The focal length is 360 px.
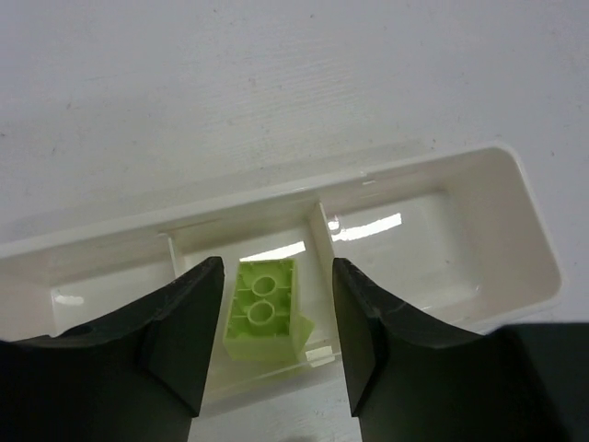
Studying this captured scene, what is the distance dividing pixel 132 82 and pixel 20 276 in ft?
0.487

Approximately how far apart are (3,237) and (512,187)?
311mm

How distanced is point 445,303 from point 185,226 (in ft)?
0.586

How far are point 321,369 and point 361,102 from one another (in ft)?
0.633

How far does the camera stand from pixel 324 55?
27.8 cm

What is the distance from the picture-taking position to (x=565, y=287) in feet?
0.640

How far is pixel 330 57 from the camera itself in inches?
10.95

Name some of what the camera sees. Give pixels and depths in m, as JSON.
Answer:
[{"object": "tray", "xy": [417, 162], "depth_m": 0.200}]

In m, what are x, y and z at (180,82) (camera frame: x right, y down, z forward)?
(-0.083, -0.103, 0.257)

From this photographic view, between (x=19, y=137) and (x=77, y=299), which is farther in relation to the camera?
(x=19, y=137)

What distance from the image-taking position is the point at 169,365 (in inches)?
3.48

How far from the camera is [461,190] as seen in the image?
0.252 m

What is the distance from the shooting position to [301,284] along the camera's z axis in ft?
0.763

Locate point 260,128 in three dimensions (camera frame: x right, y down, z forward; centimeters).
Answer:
(-2.6, -7.0, 25.7)

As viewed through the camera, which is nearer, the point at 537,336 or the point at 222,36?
the point at 537,336

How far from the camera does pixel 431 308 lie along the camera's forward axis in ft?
0.798

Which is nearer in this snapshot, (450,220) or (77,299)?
(77,299)

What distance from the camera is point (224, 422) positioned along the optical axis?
213mm
